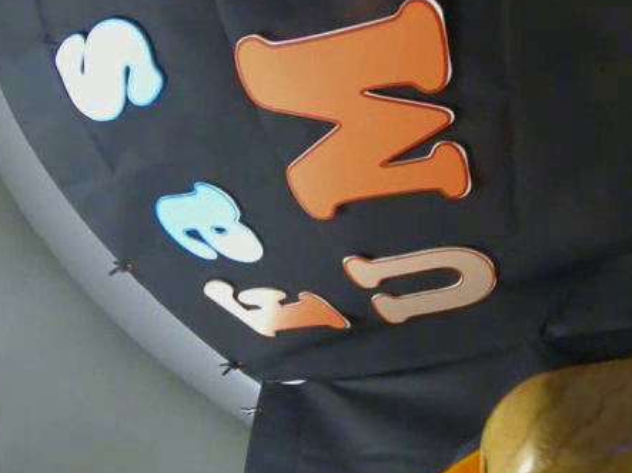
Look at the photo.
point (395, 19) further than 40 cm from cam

Yes.

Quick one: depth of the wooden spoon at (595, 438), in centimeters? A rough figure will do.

Roughly 6 cm.

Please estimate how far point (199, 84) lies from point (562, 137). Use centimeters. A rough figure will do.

Roughly 58 cm.

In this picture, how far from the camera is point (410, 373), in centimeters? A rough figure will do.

Roughly 130 cm.

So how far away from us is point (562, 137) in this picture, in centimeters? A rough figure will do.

Roughly 61 cm.

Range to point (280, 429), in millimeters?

Roughly 1351 mm.

